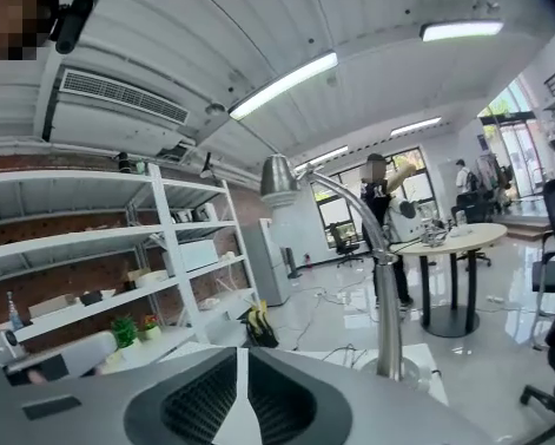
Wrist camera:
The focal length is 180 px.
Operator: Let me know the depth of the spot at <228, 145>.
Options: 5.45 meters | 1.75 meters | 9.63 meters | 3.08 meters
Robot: 3.08 meters
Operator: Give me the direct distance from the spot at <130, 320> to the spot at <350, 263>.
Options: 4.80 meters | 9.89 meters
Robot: 4.80 meters
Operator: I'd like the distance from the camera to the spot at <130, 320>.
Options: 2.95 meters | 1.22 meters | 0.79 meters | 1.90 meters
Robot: 0.79 meters
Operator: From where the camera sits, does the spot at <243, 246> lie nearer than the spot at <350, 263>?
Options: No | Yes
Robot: Yes
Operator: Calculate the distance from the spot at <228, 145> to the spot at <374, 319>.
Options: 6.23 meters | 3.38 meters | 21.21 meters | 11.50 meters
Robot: 3.38 meters
